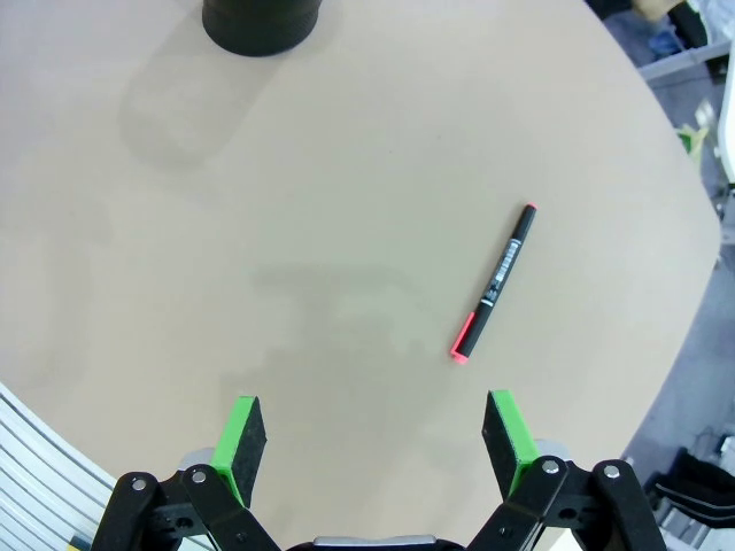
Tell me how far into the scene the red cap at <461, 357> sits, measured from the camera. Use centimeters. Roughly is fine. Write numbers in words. thirty centimetres
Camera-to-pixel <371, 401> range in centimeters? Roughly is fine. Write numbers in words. twenty-nine centimetres
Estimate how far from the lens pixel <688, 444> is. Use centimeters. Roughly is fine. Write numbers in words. one hundred ninety-four centimetres
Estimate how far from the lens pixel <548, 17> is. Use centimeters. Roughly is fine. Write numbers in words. thirty-one centimetres
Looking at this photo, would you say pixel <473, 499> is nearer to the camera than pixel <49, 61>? no
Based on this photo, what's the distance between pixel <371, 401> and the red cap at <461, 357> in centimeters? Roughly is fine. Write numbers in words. seven centimetres
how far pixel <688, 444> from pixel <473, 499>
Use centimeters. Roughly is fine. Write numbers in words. two hundred sixty-three centimetres
